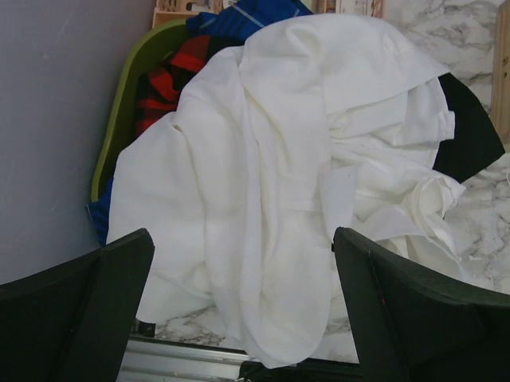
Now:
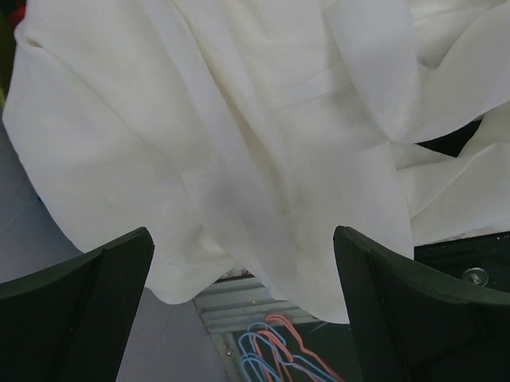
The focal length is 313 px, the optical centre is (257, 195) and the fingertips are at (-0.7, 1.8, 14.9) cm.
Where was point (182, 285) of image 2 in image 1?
[163, 305]
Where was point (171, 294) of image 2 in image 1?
[150, 311]
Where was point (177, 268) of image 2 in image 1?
[170, 286]
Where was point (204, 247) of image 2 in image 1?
[194, 280]
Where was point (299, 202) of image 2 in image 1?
[272, 266]
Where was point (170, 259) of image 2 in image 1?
[172, 276]
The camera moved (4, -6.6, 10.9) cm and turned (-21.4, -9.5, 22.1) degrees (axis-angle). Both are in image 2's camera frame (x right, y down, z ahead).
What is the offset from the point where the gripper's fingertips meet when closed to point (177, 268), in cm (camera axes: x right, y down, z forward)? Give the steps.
Same point in image 1: (170, 286)
Lens distortion: small
Without the rotation = (170, 286) rotated by (21.4, 9.5, -22.1) degrees = (242, 183)
Disparity in y = 183 - 268 = -85 px
Pixels from centre = 183 - 195 = -12 px
Depth = (focal length * move down - pixels from centre * move ahead) / disparity = (313 * (-6.6) - (-12) * 10.9) / (-85) = (-2065.8 - (-130.8)) / (-85) = -1935 / (-85) = 22.8 cm
Right of the camera = (x - centre x) * depth / focal length = (177 - 257) * 22.8 / 313 = -5.8 cm
Down from the camera = (y - centre y) * depth / focal length = (268 - 195) * 22.8 / 313 = 5.3 cm
From the fingertips = (right, down, depth) - fingertips = (-5.8, 5.3, 22.8) - (-0.7, 1.8, 14.9) = (-5.1, 3.5, 7.9) cm
Would the fingertips close on that exact spot? no
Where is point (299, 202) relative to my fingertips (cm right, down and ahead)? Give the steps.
Same point in image 1: (272, 266)
Lens distortion: small
Without the rotation = (272, 266) rotated by (21.4, 9.5, -22.1) degrees = (327, 129)
Disparity in y = 129 - 202 = -73 px
Pixels from centre = 129 - 195 = -66 px
Depth = (focal length * move down - pixels from centre * move ahead) / disparity = (313 * (-6.6) - (-66) * 10.9) / (-73) = (-2065.8 - (-719.4)) / (-73) = -1346.4 / (-73) = 18.4 cm
Right of the camera = (x - centre x) * depth / focal length = (299 - 257) * 18.4 / 313 = 2.5 cm
Down from the camera = (y - centre y) * depth / focal length = (202 - 195) * 18.4 / 313 = 0.4 cm
From the fingertips = (right, down, depth) - fingertips = (2.5, 0.4, 18.4) - (-0.7, 1.8, 14.9) = (3.2, -1.4, 3.5) cm
Would the fingertips close on that exact spot? no
